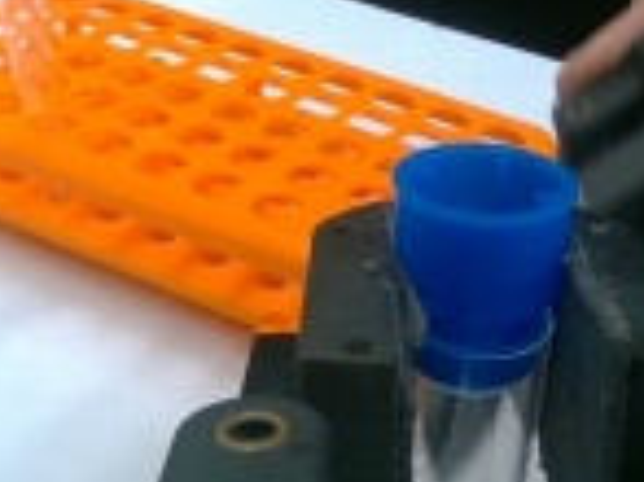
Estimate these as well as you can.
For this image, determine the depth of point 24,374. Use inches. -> 12.0 inches
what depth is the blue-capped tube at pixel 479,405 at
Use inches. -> 3.8 inches
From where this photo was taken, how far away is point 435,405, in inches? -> 3.9 inches
